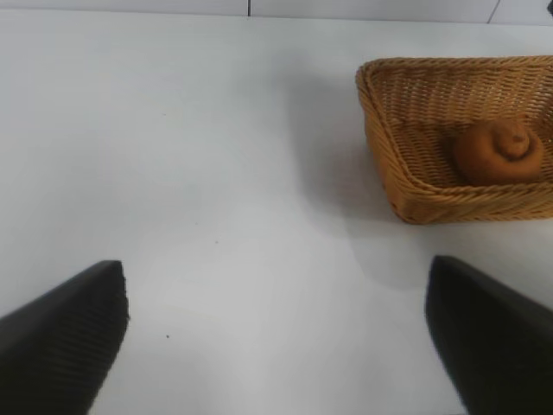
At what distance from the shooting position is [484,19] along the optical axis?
73.3 cm

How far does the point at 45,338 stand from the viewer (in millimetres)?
85

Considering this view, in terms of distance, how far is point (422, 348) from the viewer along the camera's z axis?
15.25 inches

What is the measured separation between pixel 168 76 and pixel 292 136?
0.185 metres

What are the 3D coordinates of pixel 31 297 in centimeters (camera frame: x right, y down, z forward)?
(-21.3, 8.8, 38.5)

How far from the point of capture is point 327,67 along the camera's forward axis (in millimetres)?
620

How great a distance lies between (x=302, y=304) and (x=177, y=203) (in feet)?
0.532

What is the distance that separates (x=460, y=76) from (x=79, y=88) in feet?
1.476

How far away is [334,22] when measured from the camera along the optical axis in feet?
2.255

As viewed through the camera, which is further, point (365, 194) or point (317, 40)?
point (317, 40)

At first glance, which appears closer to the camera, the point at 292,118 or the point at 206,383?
the point at 206,383

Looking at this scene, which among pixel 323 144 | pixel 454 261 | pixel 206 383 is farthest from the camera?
pixel 323 144

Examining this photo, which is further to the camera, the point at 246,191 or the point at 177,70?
the point at 177,70

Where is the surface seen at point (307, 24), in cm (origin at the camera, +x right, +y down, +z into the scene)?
(3.8, -25.7, 67.9)

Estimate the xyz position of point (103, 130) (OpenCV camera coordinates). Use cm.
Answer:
(-20.1, -7.2, 50.8)

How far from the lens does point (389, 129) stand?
43.0 centimetres

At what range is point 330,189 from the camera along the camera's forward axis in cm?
48.2

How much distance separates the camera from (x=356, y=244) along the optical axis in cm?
44.2

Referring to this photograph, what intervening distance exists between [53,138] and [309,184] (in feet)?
0.934

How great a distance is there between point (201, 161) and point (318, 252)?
0.165m

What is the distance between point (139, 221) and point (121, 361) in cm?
13.3

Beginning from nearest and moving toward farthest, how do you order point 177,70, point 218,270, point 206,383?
point 206,383 → point 218,270 → point 177,70

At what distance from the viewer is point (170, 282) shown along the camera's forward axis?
402mm
